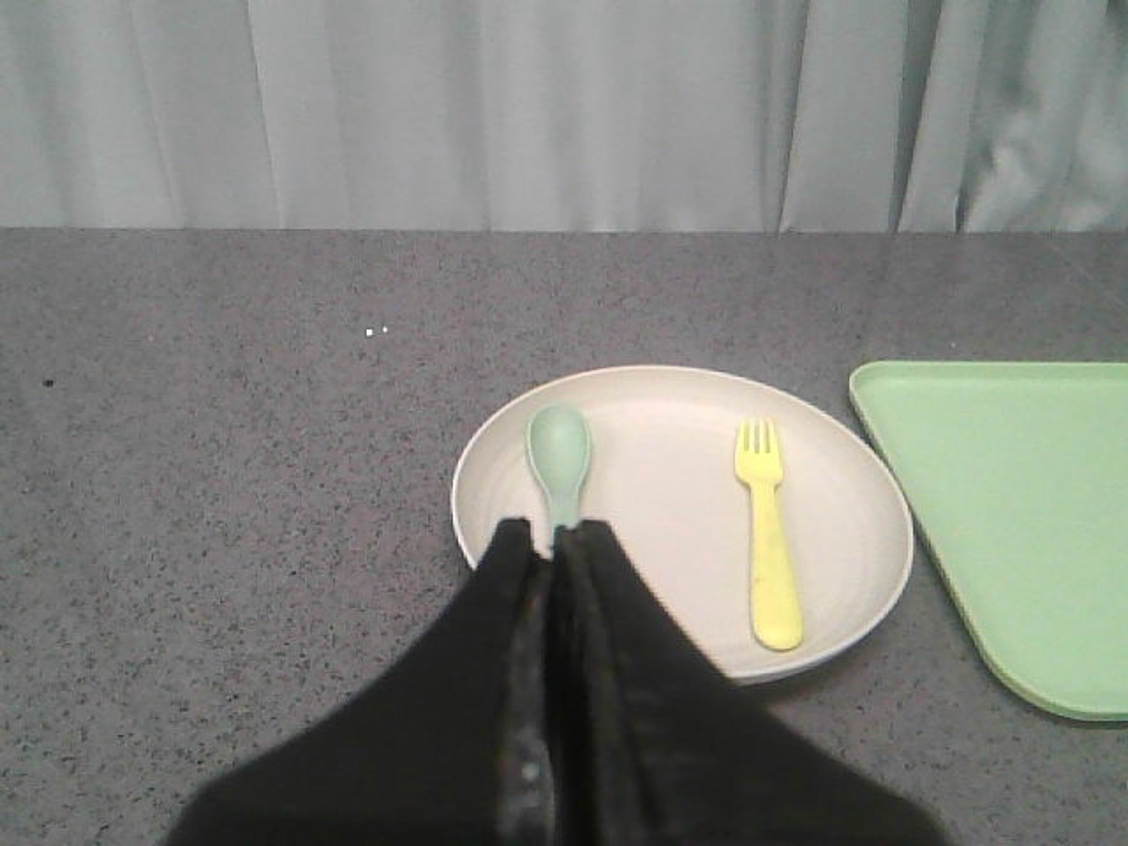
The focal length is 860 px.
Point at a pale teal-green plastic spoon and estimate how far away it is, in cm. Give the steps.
Pixel: (557, 436)
Edge pixels: (531, 467), (587, 467)
Size in the image = 587 − 531 = 56 px
True size ≈ 3.1 cm
Distance = focal length × true size / size in the image = 860 × 3.1 / 56 = 47.6 cm
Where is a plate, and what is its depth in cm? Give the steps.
Pixel: (663, 485)
Edge pixels: (489, 418), (898, 595)
Size in the image = √((898 − 489)² + (595 − 418)²) = 446 px
True size ≈ 22.2 cm
Distance = focal length × true size / size in the image = 860 × 22.2 / 446 = 42.8 cm
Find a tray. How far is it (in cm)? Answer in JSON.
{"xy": [1005, 453], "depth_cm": 50.3}
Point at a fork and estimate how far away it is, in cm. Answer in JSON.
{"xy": [778, 615], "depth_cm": 38.6}
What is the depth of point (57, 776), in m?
0.33
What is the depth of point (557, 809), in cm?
9.7
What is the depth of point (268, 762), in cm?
6.4
